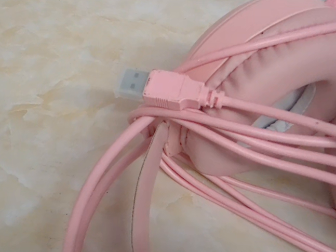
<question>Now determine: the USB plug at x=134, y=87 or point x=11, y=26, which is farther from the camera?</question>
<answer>Point x=11, y=26</answer>
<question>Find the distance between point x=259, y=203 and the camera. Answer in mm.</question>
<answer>232 mm</answer>
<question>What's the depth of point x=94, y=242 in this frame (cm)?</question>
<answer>19.1 cm</answer>
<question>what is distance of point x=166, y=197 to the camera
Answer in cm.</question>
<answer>22.0 cm</answer>
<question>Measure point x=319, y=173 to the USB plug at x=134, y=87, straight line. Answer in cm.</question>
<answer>8.4 cm</answer>
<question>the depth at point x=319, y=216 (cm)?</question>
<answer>23.3 cm</answer>
